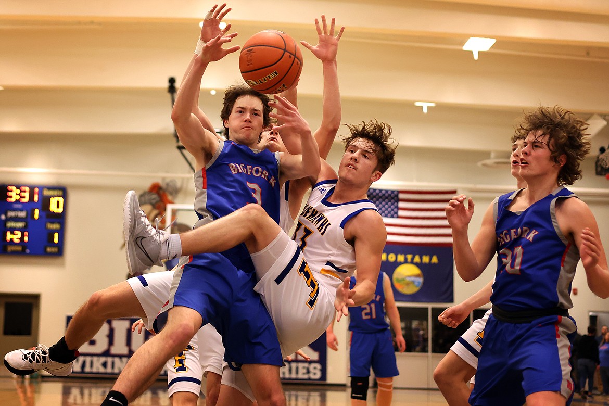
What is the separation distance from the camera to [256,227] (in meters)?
3.10

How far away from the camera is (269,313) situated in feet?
10.9

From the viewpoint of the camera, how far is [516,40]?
8742 millimetres

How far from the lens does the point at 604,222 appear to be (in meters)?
13.9

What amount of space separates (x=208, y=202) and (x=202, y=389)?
7926 millimetres

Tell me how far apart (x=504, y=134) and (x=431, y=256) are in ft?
9.97

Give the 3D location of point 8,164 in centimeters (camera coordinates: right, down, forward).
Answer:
(-672, -87, 1336)

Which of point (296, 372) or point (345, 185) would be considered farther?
point (296, 372)

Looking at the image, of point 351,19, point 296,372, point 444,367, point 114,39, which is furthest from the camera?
point 296,372

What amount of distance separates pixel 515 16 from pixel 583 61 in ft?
8.39

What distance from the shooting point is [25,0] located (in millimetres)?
8117

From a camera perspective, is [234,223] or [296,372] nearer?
[234,223]

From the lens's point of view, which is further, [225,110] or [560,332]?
[225,110]

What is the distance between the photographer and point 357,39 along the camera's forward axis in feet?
32.2

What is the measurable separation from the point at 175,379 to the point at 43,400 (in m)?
5.08

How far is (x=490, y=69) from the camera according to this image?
1010 centimetres

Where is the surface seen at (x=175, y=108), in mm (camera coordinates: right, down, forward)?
(-732, -535, 3328)

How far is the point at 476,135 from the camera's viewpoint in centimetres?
1243

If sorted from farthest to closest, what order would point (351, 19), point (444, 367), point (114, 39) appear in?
point (114, 39), point (351, 19), point (444, 367)

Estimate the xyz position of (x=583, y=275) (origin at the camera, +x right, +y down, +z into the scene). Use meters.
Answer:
(6.55, 1.71, 13.82)

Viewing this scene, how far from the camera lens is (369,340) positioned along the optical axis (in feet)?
24.2

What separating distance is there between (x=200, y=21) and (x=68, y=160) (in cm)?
670

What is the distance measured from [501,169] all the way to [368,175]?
1097 cm
